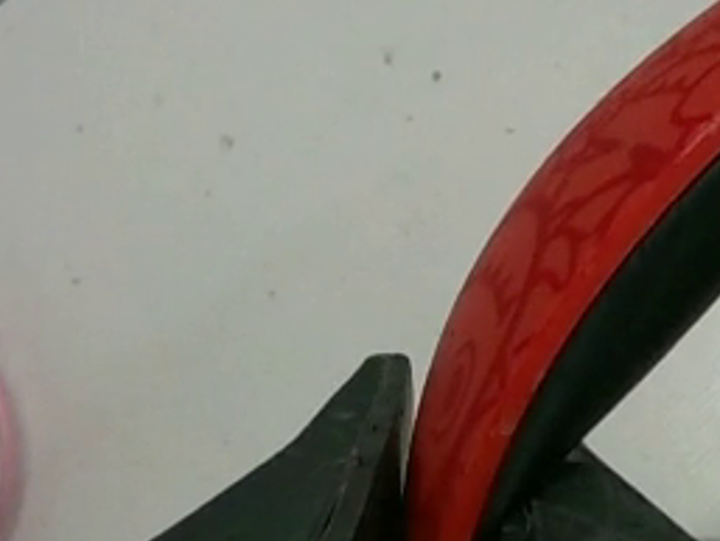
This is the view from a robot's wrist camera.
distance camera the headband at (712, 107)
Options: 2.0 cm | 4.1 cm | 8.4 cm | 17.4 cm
8.4 cm
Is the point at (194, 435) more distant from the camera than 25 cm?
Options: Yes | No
Yes
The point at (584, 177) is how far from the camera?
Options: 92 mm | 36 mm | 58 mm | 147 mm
92 mm
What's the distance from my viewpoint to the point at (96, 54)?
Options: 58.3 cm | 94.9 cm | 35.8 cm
58.3 cm
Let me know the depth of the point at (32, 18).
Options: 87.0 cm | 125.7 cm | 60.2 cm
60.2 cm
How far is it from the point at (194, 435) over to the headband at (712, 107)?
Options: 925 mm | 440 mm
440 mm
